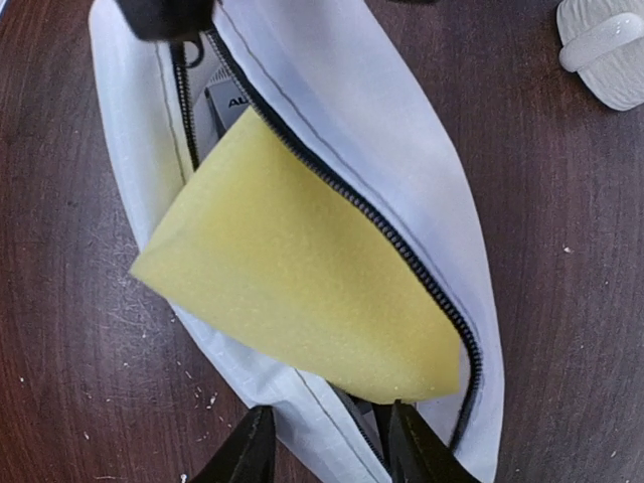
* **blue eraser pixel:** Not in the image
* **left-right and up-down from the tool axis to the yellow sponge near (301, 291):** 0 inches left and 2 inches up
